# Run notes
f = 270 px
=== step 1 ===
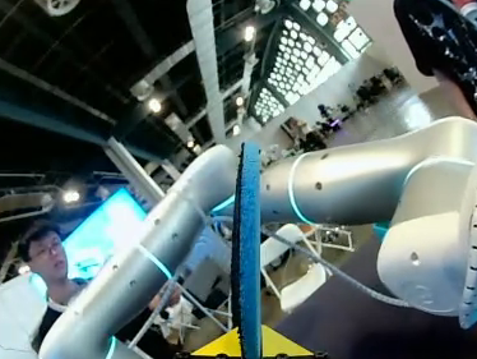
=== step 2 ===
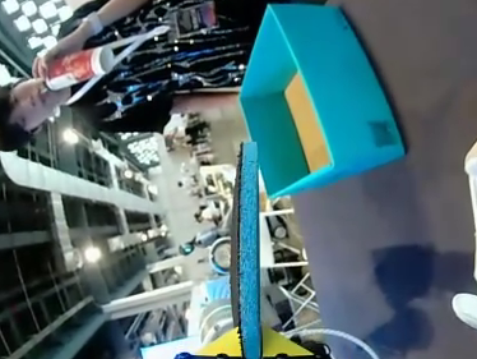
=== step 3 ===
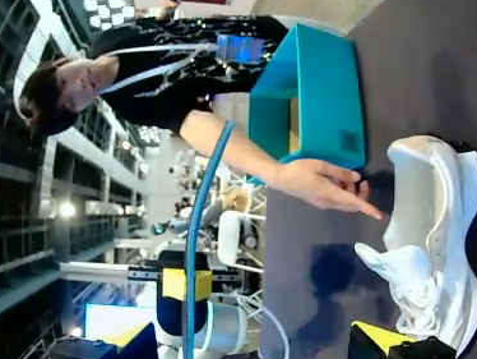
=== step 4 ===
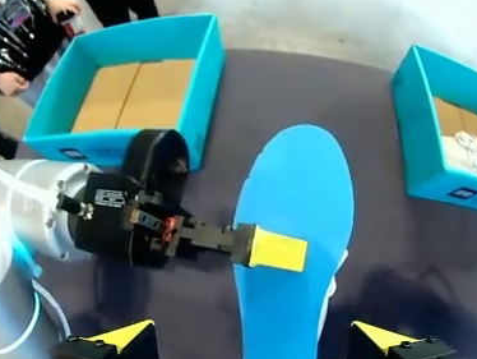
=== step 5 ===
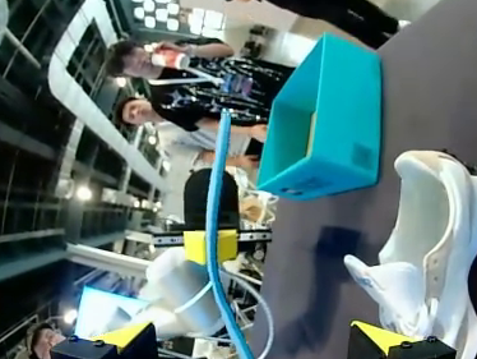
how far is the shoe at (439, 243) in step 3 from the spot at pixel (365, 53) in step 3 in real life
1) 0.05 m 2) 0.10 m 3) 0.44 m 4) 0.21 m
3)
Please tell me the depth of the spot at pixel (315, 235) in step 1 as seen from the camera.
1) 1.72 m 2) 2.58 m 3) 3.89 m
2)
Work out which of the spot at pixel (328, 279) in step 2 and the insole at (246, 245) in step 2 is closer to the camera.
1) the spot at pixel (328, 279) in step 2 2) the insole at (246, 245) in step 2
2)
